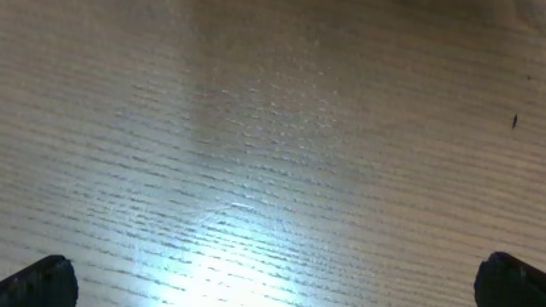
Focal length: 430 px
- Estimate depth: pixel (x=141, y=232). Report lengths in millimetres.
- The range from the camera to pixel (x=141, y=232) is 182 mm.
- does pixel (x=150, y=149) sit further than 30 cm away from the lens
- no
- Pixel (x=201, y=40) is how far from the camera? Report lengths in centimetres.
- Seen from the camera, pixel (x=201, y=40) lies at a depth of 16.5 cm.
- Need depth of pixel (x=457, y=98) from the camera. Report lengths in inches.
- From the lens, pixel (x=457, y=98) is about 6.8 in away.
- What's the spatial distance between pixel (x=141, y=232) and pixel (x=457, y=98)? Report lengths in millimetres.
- Measured in 3D, the distance from pixel (x=141, y=232) to pixel (x=457, y=98) is 142 mm.
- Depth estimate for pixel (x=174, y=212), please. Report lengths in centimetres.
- In camera coordinates, pixel (x=174, y=212) has a depth of 18.1 cm.
